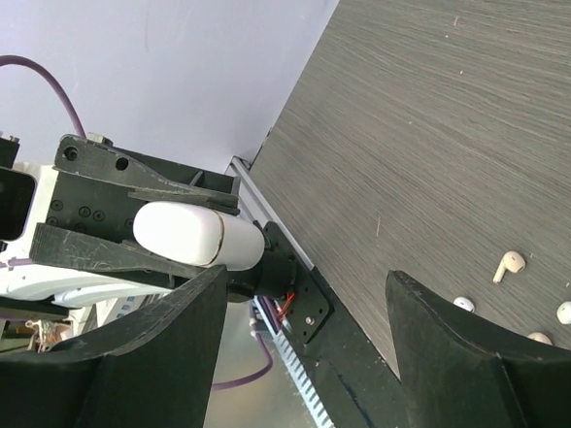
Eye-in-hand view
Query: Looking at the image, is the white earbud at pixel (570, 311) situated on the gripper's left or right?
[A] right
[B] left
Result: A
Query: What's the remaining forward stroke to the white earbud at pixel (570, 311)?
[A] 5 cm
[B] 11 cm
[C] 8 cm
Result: A
